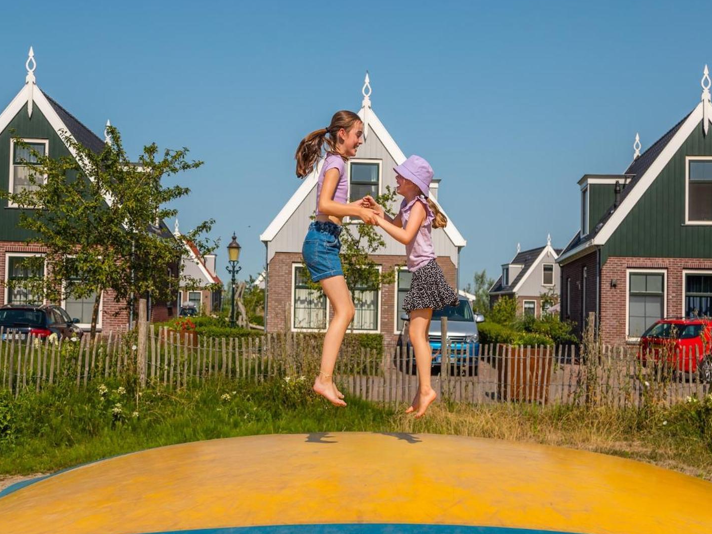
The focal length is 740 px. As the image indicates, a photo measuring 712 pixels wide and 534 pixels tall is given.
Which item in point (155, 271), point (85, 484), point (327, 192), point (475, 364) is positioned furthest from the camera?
point (155, 271)

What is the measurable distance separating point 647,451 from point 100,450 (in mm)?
7426

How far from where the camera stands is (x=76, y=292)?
17281 mm

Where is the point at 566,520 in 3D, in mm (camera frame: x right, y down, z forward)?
(561, 677, 1951)

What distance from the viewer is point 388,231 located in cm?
335

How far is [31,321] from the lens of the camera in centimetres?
2074

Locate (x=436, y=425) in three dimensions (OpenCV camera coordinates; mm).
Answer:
(1134, 2239, 10359)

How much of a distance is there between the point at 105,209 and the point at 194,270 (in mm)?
46883

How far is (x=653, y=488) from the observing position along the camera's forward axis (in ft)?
7.88

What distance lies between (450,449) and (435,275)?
914 millimetres

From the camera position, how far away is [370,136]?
2480 centimetres

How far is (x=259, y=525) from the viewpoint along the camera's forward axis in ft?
6.15

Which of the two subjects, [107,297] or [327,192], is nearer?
[327,192]

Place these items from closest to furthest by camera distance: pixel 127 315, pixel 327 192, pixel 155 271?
pixel 327 192
pixel 155 271
pixel 127 315

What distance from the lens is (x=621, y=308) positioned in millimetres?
24320

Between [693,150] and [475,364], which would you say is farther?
[693,150]

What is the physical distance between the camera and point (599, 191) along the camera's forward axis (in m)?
27.6

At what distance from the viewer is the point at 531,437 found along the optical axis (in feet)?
34.1

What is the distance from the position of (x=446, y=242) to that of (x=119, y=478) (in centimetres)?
2306

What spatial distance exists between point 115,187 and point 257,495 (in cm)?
1646

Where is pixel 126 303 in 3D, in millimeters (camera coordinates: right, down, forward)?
(-6804, 1094, 22109)

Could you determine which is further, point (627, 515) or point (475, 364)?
point (475, 364)

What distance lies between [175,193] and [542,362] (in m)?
9.53
